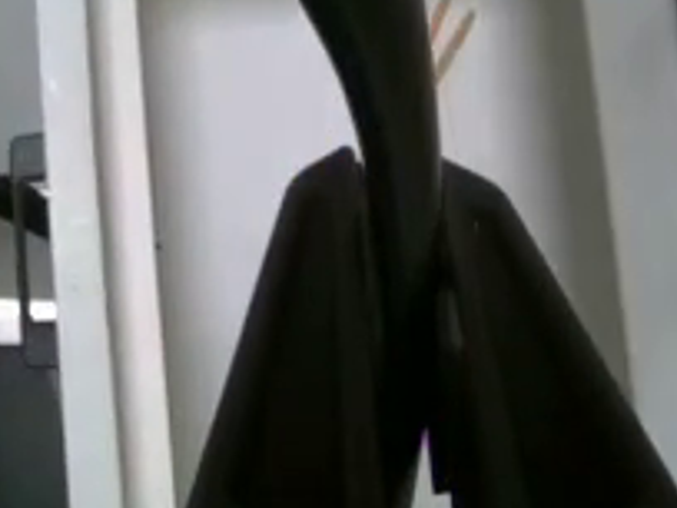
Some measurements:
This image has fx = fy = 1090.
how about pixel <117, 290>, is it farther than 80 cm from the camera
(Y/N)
N
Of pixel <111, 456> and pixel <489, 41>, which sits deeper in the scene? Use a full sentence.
Given pixel <111, 456> and pixel <489, 41>, the farther one from the lens is pixel <489, 41>.
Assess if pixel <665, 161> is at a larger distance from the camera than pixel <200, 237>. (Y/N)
N
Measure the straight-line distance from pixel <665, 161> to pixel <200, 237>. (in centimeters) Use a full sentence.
Pixel <200, 237> lies at a distance from pixel <665, 161> of about 26.5 cm.
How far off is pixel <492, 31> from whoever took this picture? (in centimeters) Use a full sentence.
Pixel <492, 31> is at a depth of 53.5 cm.
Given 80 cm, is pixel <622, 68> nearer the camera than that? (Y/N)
Y
